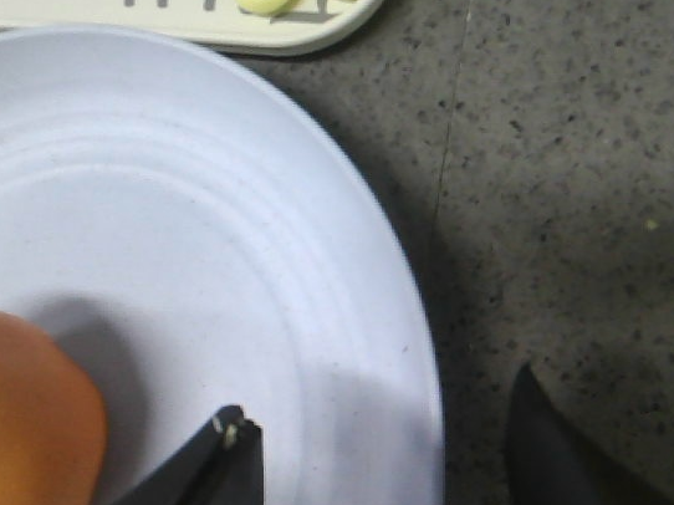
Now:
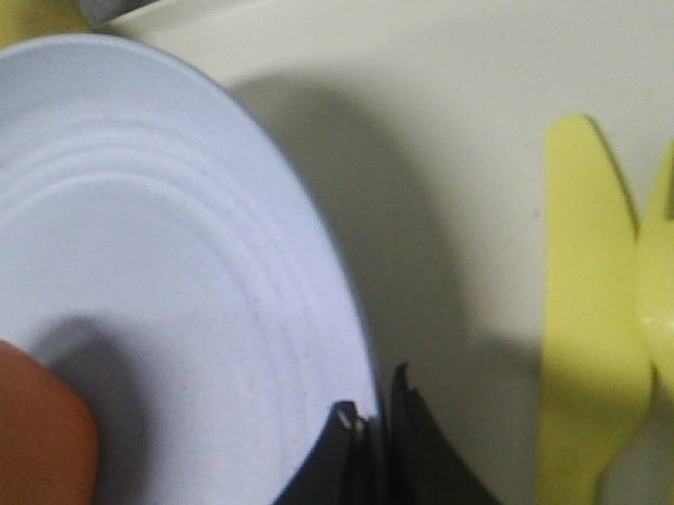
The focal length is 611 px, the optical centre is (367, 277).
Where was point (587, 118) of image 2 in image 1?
out of view
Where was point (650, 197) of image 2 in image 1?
out of view
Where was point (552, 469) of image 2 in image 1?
out of view
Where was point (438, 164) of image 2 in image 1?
out of view
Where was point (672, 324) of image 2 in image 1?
out of view
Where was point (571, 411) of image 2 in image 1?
out of view
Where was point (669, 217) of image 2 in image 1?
out of view
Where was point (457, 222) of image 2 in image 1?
out of view
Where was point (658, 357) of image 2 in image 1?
out of view
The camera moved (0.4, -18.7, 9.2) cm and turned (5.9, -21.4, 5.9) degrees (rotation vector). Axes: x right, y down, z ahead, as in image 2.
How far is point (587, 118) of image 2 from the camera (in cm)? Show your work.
Match in image 1: out of view, so can't triangulate
Depth ≈ 14.5 cm
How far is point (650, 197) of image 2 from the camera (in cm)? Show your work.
Match in image 1: out of view, so can't triangulate
Depth ≈ 13.0 cm
